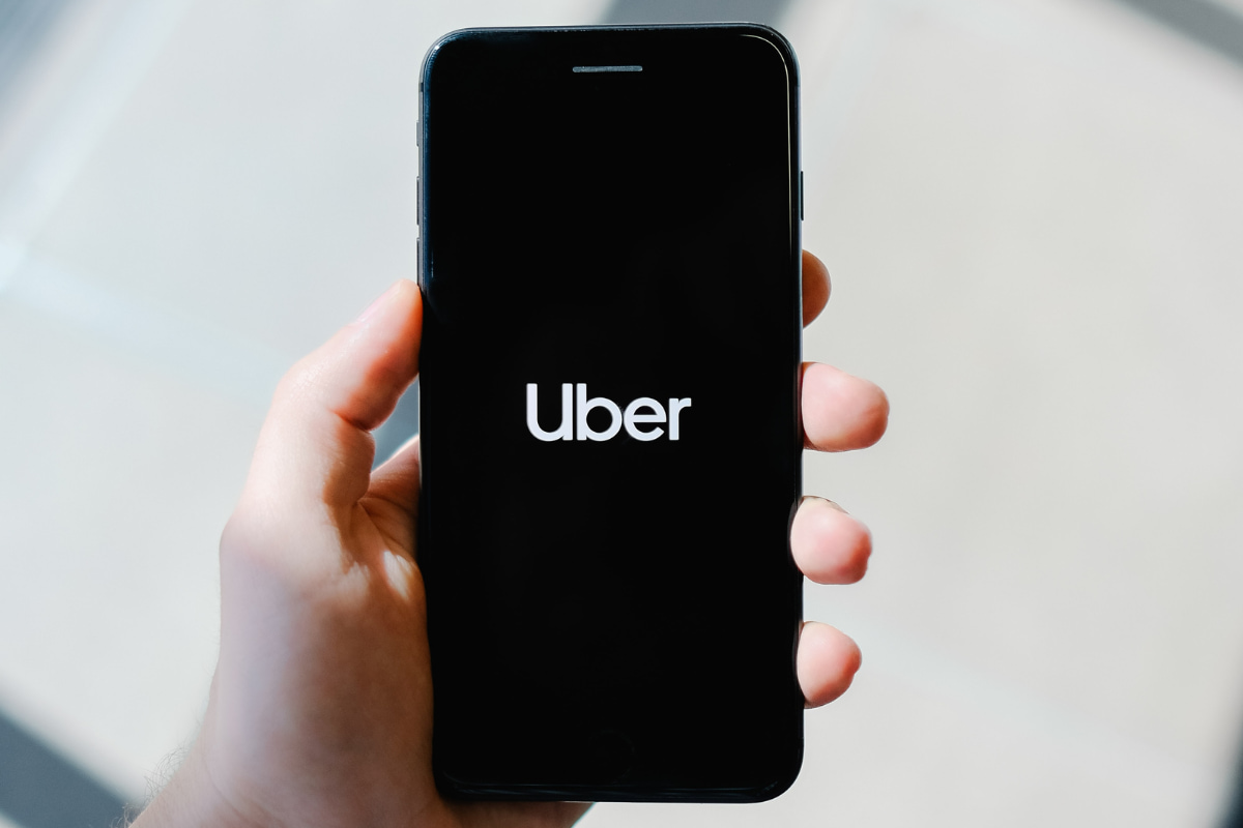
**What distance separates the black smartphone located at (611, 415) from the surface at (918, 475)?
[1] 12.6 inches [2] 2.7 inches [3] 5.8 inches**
3

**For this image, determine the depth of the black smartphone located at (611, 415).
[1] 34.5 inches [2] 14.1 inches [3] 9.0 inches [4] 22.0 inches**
3

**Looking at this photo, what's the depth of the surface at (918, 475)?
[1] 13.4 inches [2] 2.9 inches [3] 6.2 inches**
1

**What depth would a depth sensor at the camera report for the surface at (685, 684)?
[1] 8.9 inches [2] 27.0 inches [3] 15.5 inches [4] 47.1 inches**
1

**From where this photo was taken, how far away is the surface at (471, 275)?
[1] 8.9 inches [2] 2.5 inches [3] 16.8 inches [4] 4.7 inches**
1

